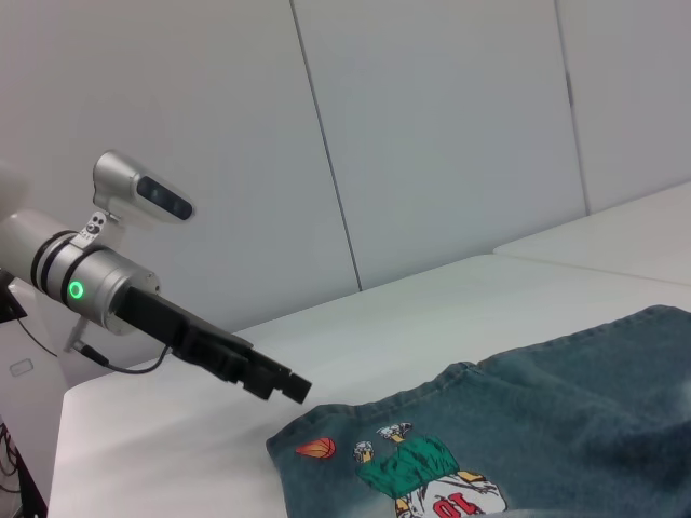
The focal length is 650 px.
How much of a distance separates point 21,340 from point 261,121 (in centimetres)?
59.8

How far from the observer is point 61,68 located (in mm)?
759

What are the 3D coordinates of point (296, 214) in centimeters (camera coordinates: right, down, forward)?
(-7.5, -6.3, 88.1)

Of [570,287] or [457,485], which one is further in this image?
[570,287]

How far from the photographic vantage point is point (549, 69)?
966mm

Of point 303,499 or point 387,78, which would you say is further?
point 387,78

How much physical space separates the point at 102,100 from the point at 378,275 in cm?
42.4

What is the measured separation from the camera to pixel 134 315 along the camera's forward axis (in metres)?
0.474

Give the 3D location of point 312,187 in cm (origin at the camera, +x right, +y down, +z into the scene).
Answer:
(-5.3, -9.9, 88.1)

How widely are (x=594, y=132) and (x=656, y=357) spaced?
0.616 meters

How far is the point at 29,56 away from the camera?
2.449ft

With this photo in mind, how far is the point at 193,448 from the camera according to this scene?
0.530 meters

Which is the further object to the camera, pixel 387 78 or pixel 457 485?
pixel 387 78

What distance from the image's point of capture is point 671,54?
102.9cm

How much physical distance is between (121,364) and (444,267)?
1.488 ft

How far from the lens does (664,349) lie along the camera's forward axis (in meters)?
0.487

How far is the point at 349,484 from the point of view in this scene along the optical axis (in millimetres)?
403

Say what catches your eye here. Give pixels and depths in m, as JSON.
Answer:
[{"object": "shorts", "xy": [517, 442], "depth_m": 0.400}]
